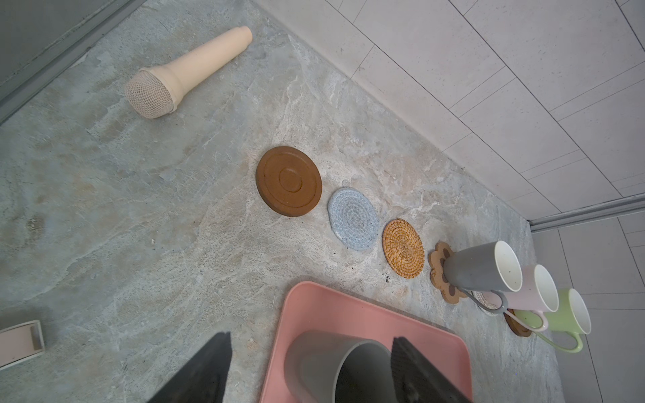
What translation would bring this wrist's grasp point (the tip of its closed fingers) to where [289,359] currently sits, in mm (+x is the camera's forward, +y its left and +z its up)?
(172, 28, -114)

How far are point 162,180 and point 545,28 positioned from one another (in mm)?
663

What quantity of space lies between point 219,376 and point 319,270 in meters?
0.262

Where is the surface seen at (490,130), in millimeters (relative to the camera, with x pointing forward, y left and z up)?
(573, -450, 192)

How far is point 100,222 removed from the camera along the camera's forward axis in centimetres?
23.6

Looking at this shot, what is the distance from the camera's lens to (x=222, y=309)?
0.863 ft

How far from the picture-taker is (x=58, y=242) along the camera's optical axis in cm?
21.7

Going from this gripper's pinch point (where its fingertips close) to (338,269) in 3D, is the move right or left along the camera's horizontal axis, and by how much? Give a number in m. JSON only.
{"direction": "right", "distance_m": 0.038}

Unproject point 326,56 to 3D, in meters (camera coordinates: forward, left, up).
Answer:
(0.516, -0.028, 0.332)

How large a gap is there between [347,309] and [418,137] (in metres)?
0.459

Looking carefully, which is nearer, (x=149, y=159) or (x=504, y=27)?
(x=149, y=159)

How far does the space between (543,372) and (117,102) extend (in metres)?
0.938

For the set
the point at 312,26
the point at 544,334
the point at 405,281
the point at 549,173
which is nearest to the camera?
the point at 405,281

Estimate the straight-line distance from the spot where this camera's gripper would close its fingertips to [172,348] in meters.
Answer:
0.215

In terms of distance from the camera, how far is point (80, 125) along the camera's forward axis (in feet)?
0.835

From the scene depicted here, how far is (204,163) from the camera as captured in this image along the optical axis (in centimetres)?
30.6

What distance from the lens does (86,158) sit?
24.8 centimetres

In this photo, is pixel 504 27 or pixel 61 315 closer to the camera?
pixel 61 315

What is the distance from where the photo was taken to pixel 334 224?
1.222ft

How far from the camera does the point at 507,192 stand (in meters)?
0.712

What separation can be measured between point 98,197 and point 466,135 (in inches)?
29.49

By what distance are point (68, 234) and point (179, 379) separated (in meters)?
0.258

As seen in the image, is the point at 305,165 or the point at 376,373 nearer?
the point at 376,373

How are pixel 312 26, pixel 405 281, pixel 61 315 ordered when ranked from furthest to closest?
pixel 312 26 > pixel 405 281 > pixel 61 315

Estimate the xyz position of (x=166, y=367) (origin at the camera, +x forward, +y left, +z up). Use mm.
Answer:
(225, 146, -146)

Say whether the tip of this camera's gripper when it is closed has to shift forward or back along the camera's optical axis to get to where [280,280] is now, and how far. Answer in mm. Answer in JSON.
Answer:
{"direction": "forward", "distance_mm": 209}

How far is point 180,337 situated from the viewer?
0.237 meters
